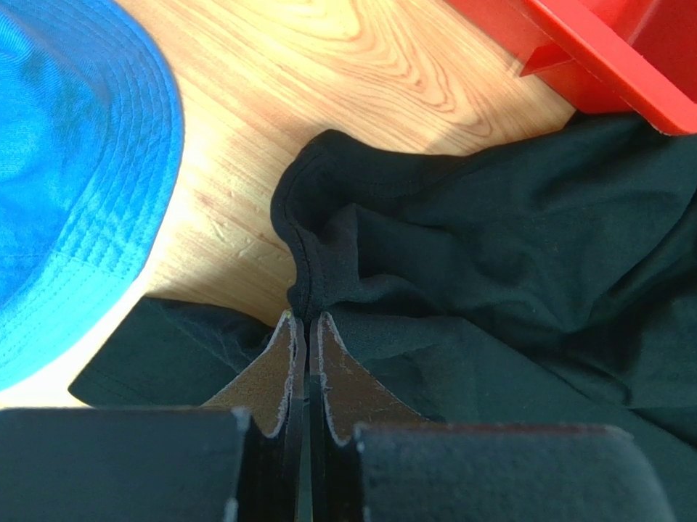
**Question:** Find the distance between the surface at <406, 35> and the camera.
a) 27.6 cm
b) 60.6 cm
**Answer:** a

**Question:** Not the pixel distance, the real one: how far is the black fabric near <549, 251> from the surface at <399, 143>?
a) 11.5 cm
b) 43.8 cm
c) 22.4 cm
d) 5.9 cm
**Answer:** a

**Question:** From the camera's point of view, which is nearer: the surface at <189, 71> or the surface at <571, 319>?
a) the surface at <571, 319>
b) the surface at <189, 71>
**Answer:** b

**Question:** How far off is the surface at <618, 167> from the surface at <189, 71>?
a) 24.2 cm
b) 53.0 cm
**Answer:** a

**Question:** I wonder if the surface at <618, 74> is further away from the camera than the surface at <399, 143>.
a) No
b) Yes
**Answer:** a

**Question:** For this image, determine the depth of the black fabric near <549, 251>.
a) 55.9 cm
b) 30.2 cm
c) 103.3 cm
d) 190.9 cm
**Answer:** b

